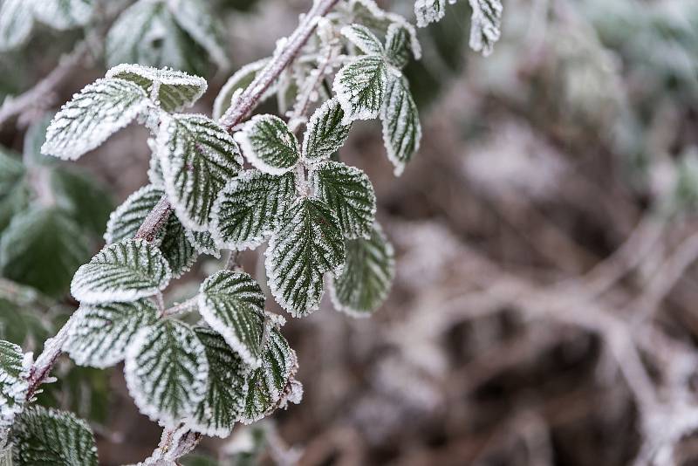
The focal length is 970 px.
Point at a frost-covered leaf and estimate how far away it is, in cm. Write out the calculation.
Location: (304, 256)
Opposite edges: (290, 313), (318, 200)
Size in the image = √((318 − 290)² + (313 − 200)²) = 116 px
True size ≈ 4.2 cm
Distance from the camera = focal length × true size / size in the image = 970 × 4.2 / 116 = 35.1 cm
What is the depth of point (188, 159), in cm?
33.7
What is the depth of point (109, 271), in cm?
34.1
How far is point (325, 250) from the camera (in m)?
0.355
